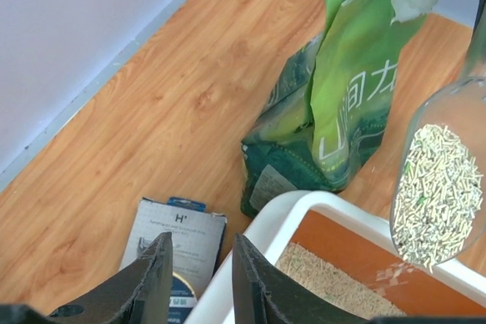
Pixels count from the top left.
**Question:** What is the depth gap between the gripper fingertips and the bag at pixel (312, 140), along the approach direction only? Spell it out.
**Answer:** One hundred fifty millimetres.

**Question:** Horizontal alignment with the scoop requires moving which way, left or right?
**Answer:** Right.

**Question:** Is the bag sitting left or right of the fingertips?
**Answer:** Right.

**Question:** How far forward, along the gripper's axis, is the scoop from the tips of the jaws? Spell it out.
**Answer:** One hundred millimetres.

